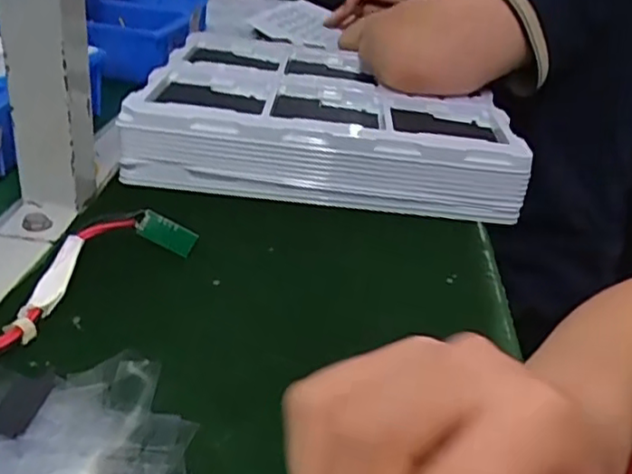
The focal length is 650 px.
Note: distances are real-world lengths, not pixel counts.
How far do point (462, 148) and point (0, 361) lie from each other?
0.326m

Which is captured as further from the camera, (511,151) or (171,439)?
(511,151)

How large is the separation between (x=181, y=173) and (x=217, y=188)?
2.9 cm

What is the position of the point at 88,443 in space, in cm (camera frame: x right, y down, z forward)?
(-10.0, 9.0, 28.4)

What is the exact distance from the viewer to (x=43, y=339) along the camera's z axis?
0.339 metres

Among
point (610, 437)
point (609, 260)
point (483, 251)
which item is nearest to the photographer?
point (610, 437)

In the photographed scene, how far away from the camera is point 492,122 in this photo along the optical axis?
0.528 metres

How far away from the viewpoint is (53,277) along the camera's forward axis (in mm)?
363

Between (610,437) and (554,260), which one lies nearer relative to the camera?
(610,437)

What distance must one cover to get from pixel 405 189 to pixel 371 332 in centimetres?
12.7

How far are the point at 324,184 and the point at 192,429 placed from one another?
23.3cm

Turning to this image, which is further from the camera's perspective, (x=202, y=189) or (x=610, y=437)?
(x=202, y=189)

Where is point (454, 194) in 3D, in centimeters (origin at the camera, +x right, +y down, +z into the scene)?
(10.4, -3.2, 48.5)

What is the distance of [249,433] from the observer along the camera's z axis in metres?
0.295

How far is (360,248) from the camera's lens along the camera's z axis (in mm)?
453

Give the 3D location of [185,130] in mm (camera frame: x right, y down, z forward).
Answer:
(-95, -77, 470)

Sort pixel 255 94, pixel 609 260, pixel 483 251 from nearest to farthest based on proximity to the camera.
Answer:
pixel 483 251, pixel 255 94, pixel 609 260

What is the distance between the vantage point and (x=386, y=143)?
18.37 inches

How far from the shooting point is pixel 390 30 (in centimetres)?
58.1

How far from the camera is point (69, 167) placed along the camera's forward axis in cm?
42.9

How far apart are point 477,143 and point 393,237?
0.092m

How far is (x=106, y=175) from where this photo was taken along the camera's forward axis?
19.59 inches

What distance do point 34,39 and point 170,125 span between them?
11.2 cm
